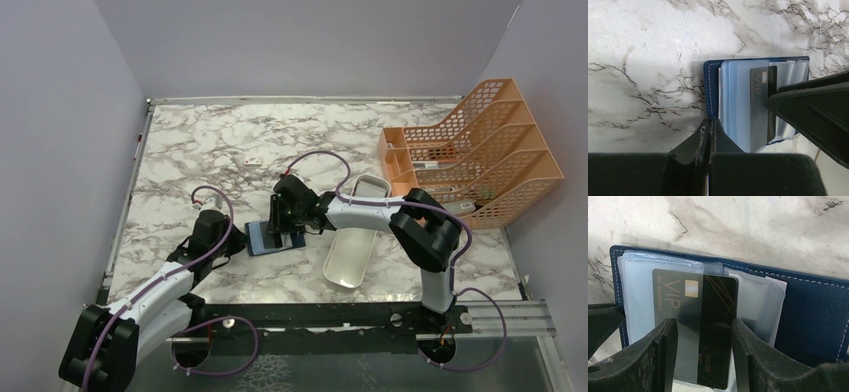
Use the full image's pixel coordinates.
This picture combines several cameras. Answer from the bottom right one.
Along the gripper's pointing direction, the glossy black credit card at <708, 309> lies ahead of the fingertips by 7 mm.
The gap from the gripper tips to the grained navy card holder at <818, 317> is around 66 mm.
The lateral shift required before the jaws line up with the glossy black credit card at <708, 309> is 3 mm to the right.
